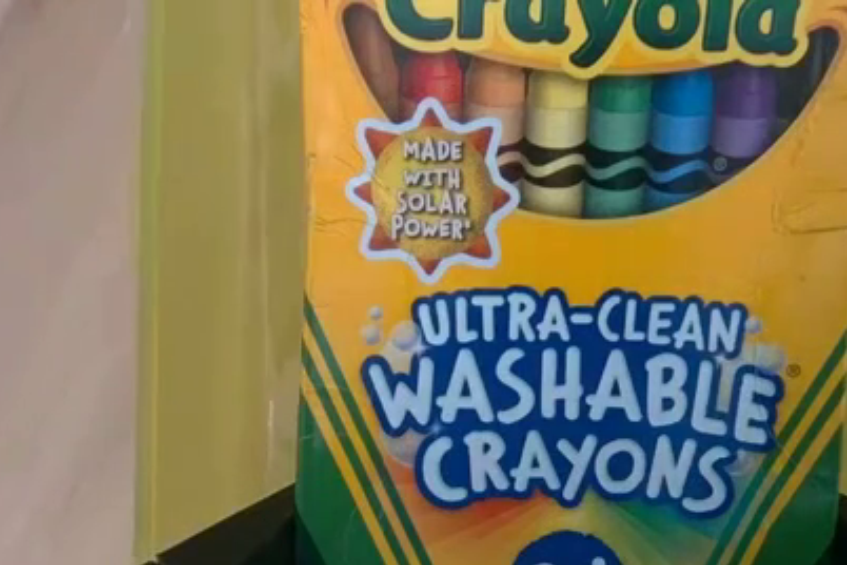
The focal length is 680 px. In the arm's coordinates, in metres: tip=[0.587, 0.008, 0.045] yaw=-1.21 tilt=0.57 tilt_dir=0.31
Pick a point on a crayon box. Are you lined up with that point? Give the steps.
Crayon box: pixel (576, 359)
Going straight down, the gripper lands at: (560, 498)
Offset right in the image ~ -0.003 m
Offset up in the image ~ 0.015 m
Image right, in the arm's axes = (cos(yaw), sin(yaw)) = (cos(-1.21), sin(-1.21)) = (0.353, -0.936)
Image up, in the arm's axes = (-sin(yaw), cos(yaw)) = (0.936, 0.353)
Move = offset right * image right + offset up * image up = -0.003 * (0.353, -0.936) + 0.015 * (0.936, 0.353) = (0.013, 0.008) m
New position = tip + move = (0.587, 0.008) + (0.013, 0.008) = (0.600, 0.016) m
Length of the move = sqrt(0.013**2 + 0.008**2) = 0.015 m
Lined up (within 0.02 m)? 0.015 < 0.02, so yes
